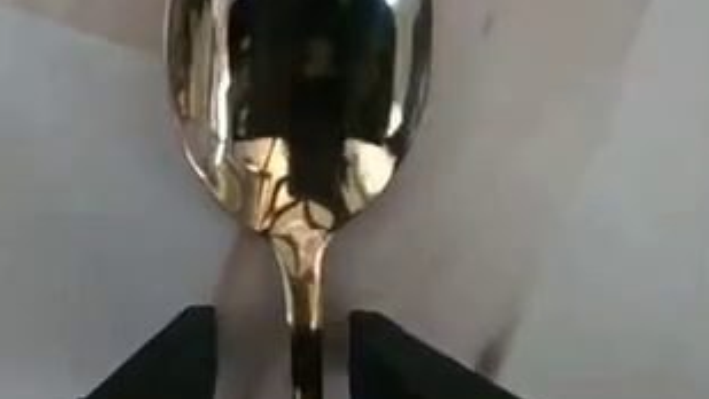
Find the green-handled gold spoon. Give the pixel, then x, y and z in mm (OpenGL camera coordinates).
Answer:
(301, 26), at (-6, 20, -88)

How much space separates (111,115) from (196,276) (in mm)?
25

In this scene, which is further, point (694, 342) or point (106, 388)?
point (694, 342)

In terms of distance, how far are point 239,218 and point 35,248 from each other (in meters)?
0.030

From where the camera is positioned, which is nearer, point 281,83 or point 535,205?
point 281,83

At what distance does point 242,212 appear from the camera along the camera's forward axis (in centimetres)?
9.4

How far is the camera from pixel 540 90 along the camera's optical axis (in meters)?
0.109

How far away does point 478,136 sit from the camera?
0.354 feet

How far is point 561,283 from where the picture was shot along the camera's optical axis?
11.3 centimetres

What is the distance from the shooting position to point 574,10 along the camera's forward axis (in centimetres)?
10.8

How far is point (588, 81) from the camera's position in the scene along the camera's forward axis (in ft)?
0.360

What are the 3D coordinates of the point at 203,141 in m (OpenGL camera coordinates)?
(-0.019, 0.007, -0.092)

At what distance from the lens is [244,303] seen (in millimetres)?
105

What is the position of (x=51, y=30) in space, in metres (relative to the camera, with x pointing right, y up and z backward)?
(-0.041, 0.023, -0.096)

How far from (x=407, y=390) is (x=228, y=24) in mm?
47

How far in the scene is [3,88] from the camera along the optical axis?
0.095 meters

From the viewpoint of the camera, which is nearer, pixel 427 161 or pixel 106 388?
pixel 106 388
